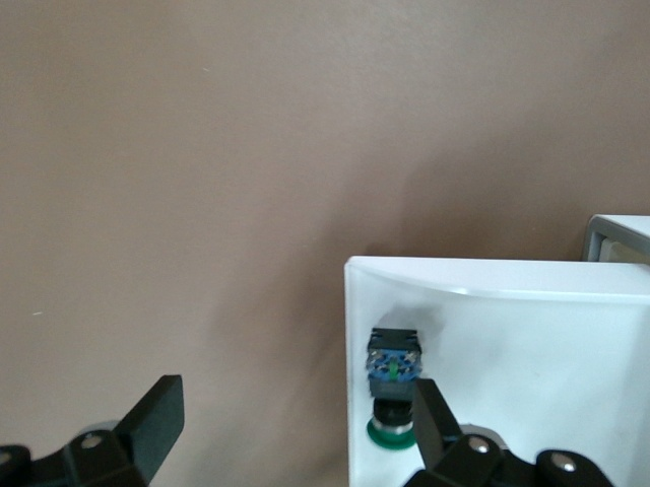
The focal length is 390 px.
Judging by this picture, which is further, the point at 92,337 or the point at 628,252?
the point at 92,337

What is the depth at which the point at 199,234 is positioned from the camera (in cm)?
37.0

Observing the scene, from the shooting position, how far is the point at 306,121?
0.323 metres

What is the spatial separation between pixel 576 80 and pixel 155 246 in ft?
1.251

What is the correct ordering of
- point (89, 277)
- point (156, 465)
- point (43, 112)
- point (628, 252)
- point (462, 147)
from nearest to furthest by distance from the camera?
1. point (156, 465)
2. point (628, 252)
3. point (462, 147)
4. point (43, 112)
5. point (89, 277)

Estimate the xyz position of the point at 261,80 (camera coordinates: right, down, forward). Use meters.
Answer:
(-0.054, -0.134, 0.319)

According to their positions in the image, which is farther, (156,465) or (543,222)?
(543,222)

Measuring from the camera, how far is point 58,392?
18.19 inches

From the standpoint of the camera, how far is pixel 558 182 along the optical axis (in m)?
0.306

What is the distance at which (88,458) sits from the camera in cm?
10.0

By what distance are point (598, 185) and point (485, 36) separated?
0.143m

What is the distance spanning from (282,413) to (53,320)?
27.3cm

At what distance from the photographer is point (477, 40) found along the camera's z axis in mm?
286

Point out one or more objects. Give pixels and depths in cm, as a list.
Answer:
- drawer [528,376]: 26.3 cm
- button [393,391]: 26.1 cm

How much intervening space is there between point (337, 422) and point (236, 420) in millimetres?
113

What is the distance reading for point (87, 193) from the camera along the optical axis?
37.6 centimetres

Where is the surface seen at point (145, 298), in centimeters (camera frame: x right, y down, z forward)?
(-18.7, 5.5, 40.1)

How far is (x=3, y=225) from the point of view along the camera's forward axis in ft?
1.323
